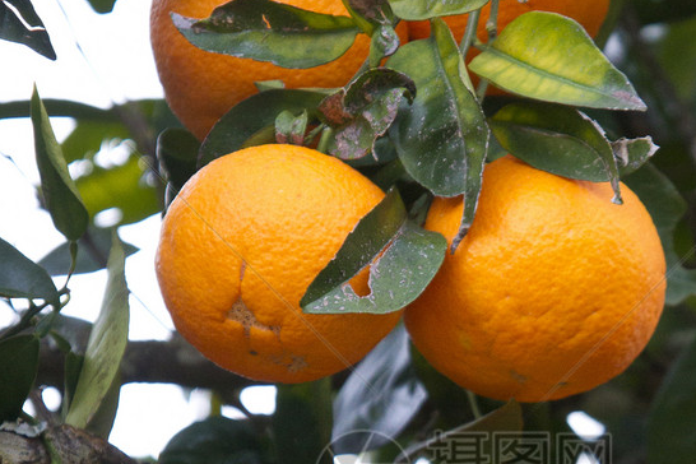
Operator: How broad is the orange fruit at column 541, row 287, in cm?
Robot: ~7.1 centimetres
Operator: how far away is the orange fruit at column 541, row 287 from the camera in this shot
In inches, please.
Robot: ~18.4 inches
